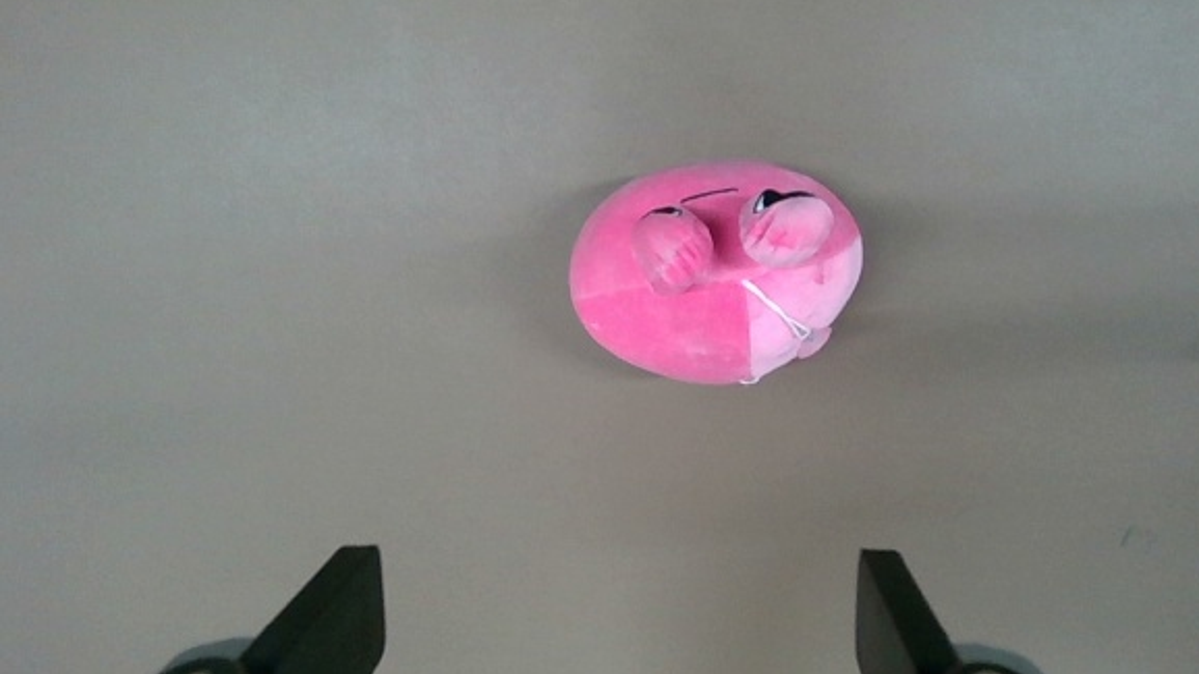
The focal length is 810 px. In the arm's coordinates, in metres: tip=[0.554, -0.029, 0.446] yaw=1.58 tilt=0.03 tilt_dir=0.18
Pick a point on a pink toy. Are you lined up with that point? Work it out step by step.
Pink toy: at (716, 272)
Going straight down, the gripper lands at: (651, 330)
Error right in the image ≈ 0.038 m
Error up in the image ≈ 0.038 m
Image right, in the arm's axes = (cos(yaw), sin(yaw)) = (cos(1.58), sin(1.58)) = (-0.009, 1.000)
Image up, in the arm's axes = (-sin(yaw), cos(yaw)) = (-1.000, -0.009)
Move = error right · image right + error up · image up = 0.038 · (-0.009, 1.000) + 0.038 · (-1.000, -0.009) = (-0.038, 0.038) m
New position = tip + move = (0.554, -0.029) + (-0.038, 0.038) = (0.516, 0.009) m
Length of the move = √((-0.038)² + 0.038²) = 0.054 m
Lined up (within 0.02 m)? 0.054 ≥ 0.02, so no
